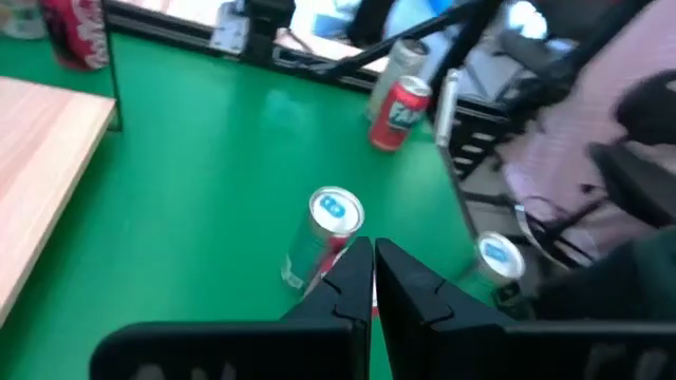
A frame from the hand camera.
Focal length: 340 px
In this picture, how far from the camera is the spot at (2, 118), in cm? Answer: 35.9 cm
In this picture, how far from the camera is the spot at (525, 118), in cm? Answer: 82.7 cm
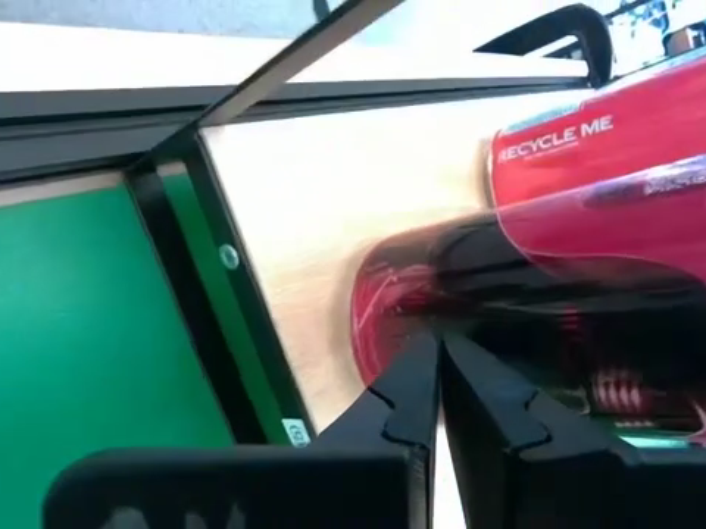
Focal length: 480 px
In this picture, how far from the camera is the spot at (169, 275), in cm? Answer: 15.3 cm
In this picture, how far from the camera is the spot at (569, 52), in cm? Answer: 49.5 cm
